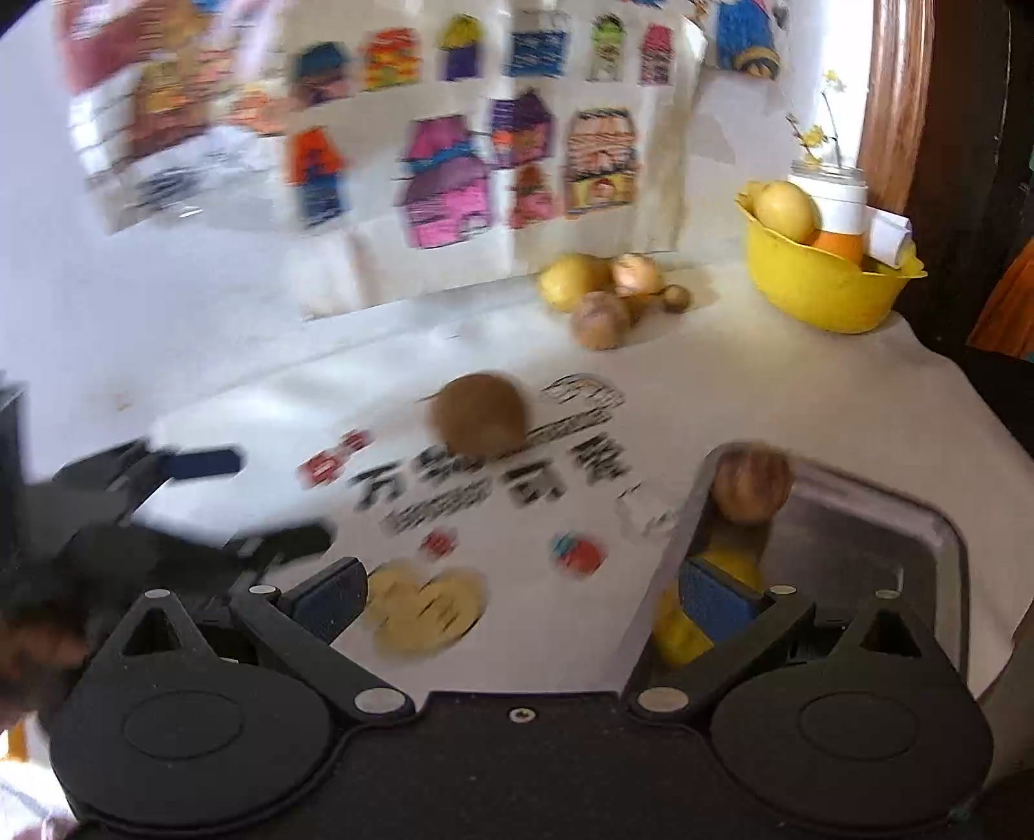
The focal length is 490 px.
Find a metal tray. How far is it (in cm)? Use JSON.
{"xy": [860, 517], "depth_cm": 25.8}
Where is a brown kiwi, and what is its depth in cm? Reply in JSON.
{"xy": [482, 414], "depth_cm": 29.0}
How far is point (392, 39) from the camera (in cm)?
23.4
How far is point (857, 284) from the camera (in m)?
0.330
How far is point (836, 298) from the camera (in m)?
0.355
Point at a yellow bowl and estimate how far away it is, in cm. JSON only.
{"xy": [828, 285], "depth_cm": 35.0}
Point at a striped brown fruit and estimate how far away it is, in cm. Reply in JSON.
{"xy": [753, 485], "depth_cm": 24.0}
